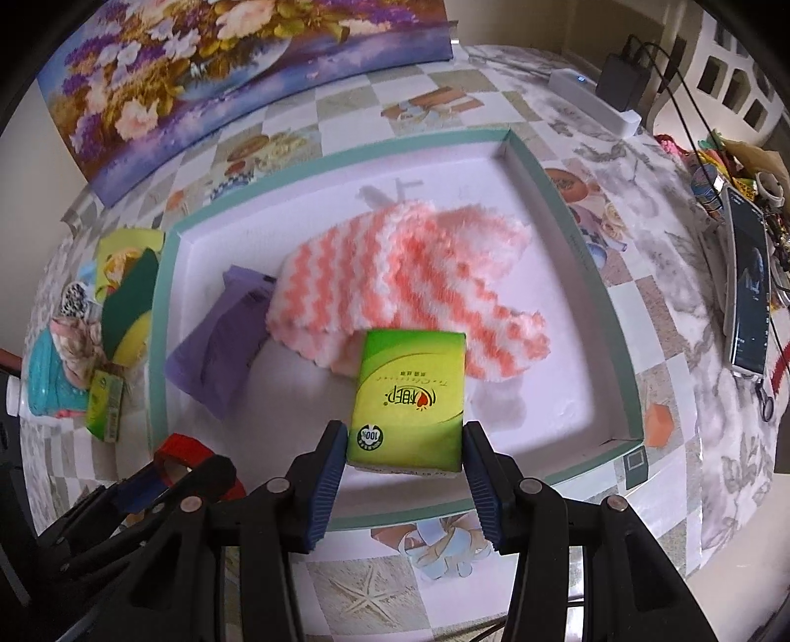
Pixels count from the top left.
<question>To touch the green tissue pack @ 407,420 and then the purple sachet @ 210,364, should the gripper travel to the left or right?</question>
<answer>left</answer>
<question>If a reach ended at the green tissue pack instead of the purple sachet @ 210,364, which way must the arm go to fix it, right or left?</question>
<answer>left</answer>
